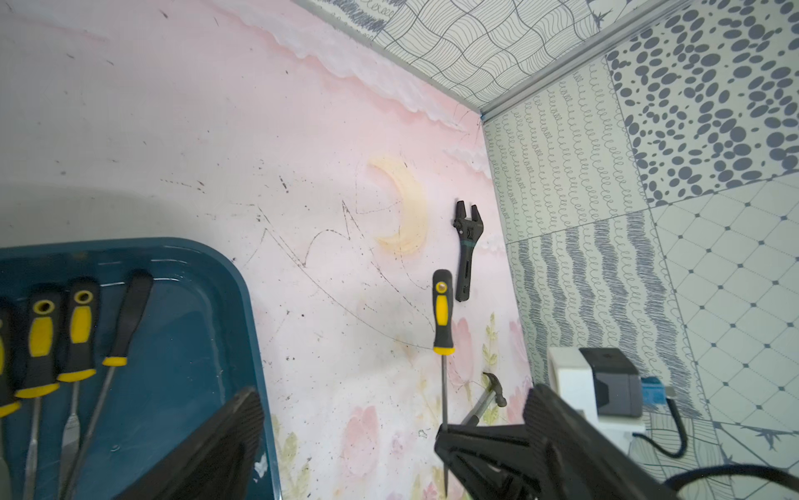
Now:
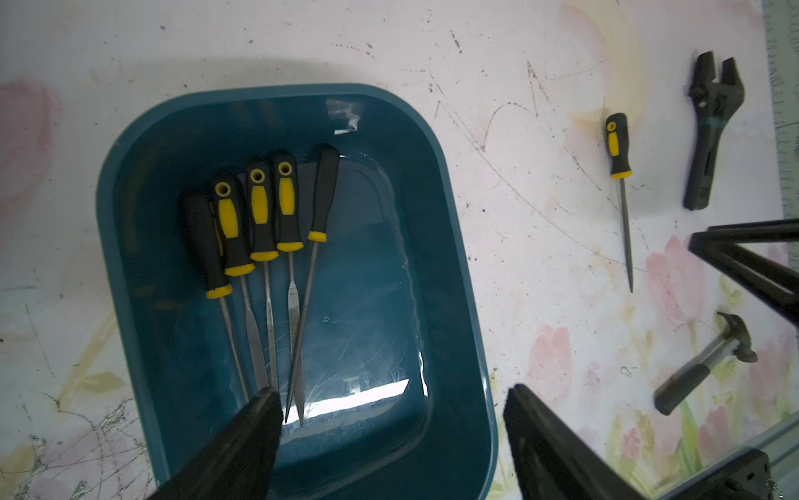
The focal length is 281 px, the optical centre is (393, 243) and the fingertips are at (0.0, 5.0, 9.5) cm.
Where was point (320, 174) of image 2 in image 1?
[127, 298]
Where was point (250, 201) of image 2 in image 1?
[28, 334]
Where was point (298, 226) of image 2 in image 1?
[92, 352]
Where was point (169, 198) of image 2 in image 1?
out of view
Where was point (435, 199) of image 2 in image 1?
[239, 322]
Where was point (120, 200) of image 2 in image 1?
out of view
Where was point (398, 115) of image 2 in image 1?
[206, 258]
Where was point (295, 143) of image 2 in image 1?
[103, 270]
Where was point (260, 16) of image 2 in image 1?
[80, 152]
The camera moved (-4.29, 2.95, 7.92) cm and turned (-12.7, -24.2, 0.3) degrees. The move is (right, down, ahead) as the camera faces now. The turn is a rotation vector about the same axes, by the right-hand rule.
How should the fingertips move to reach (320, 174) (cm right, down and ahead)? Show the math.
In image 1: (127, 298)
Lens distortion: small, but non-square pixels can throw off triangulation
Depth ≈ 18.9 cm
Right of the camera ≈ -4.9 cm
Down from the camera ≈ -4.4 cm
Offset = (right, down, depth) - fingertips = (-4.9, -4.4, 18.9) - (0.0, 5.0, 9.5) = (-4.9, -9.4, 9.4) cm
If I closed now, would that point be between the fingertips? no
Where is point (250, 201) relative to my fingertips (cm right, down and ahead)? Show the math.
In image 1: (28, 334)
Lens distortion: small, but non-square pixels can throw off triangulation
Depth ≈ 17.7 cm
Right of the camera = (x - centre x) · depth / focal length = (250 - 393) · 17.7 / 281 = -9.0 cm
Down from the camera = (y - centre y) · depth / focal length = (201 - 243) · 17.7 / 281 = -2.6 cm
Offset = (right, down, depth) - fingertips = (-9.0, -2.6, 17.7) - (0.0, 5.0, 9.5) = (-9.0, -7.6, 8.2) cm
If I closed now, would that point be between the fingertips? no
